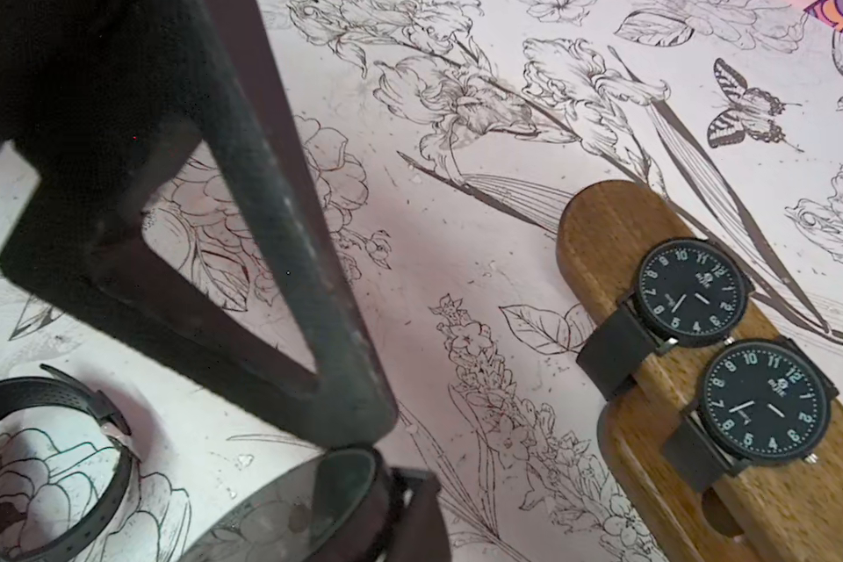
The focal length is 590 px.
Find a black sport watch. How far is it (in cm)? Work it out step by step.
Pixel: (757, 420)
Edges: (683, 478), (810, 361)
Apparent span = sqrt((810 - 683)**2 + (478 - 361)**2) = 173 px
True span ~ 5.8 cm
Distance from the camera = focal length * true span / apparent span = 590 * 5.8 / 173 = 19.8 cm
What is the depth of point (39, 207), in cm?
10.5
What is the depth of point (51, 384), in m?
0.25
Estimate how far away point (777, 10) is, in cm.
49.6
